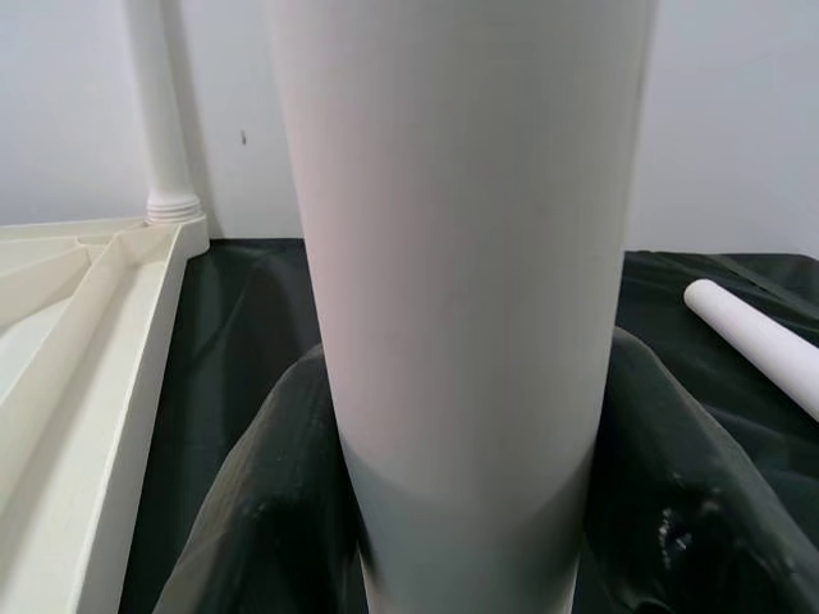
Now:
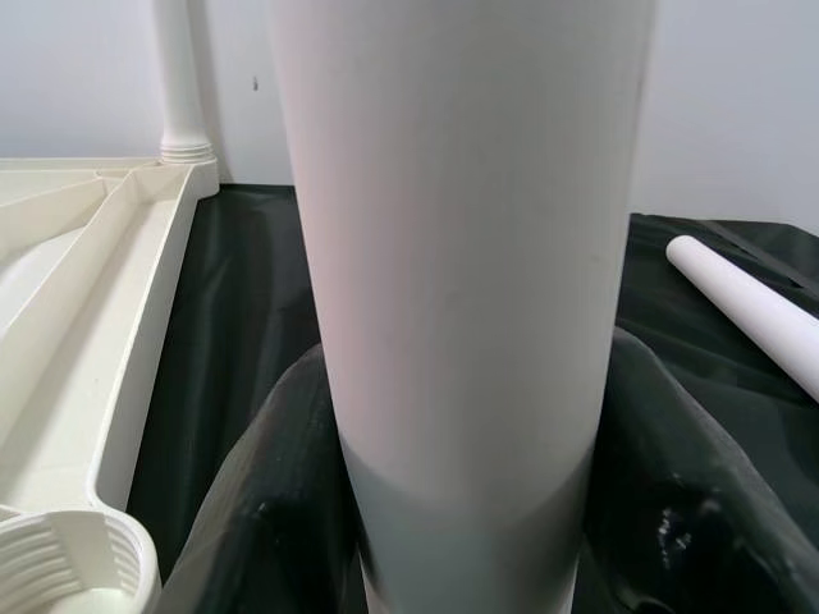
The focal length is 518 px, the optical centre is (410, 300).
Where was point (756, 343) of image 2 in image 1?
[801, 404]
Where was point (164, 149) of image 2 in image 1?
[151, 208]
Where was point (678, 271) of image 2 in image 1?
[700, 318]
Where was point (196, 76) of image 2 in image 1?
[183, 132]
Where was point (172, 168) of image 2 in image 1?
[159, 228]
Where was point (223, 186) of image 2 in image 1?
[213, 242]
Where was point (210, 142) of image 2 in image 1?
[198, 199]
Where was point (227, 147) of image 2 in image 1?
[216, 202]
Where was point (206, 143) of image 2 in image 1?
[194, 200]
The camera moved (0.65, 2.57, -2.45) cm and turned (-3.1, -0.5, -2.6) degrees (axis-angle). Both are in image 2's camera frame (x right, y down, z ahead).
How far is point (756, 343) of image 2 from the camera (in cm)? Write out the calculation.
In image 1: (801, 404)
Lens distortion: small
Corrected for the turn = (801, 404) rotated by (3.1, 0.5, 2.6) degrees = (800, 393)
Disparity in y = 393 - 343 = 50 px
Pixels from centre = 393 - 300 = 93 px
Depth = (focal length * move down - pixels from centre * move ahead) / disparity = (518 * 2.57 - 93 * (-2.45)) / 50 = (1331.26 - (-227.85)) / 50 = 1559.11 / 50 = 31.2 cm
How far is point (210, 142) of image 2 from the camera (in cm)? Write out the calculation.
In image 1: (198, 199)
Lens distortion: small
Corrected for the turn = (198, 199) rotated by (3.1, 0.5, 2.6) degrees = (206, 160)
Disparity in y = 160 - 142 = 18 px
Pixels from centre = 160 - 300 = -140 px
Depth = (focal length * move down - pixels from centre * move ahead) / disparity = (518 * 2.57 - (-140) * (-2.45)) / 18 = (1331.26 - 343) / 18 = 988.26 / 18 = 54.9 cm
